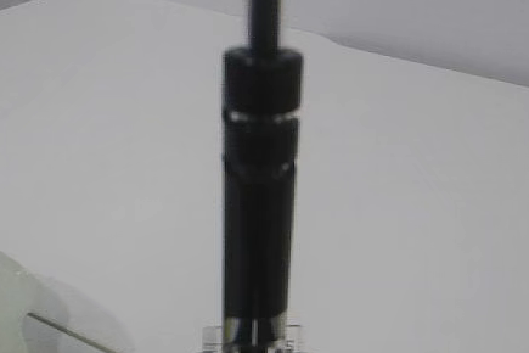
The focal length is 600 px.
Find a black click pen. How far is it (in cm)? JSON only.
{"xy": [264, 71], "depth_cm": 8.2}
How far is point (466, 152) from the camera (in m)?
0.564
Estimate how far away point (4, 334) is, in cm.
31.2
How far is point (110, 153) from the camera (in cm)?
53.4
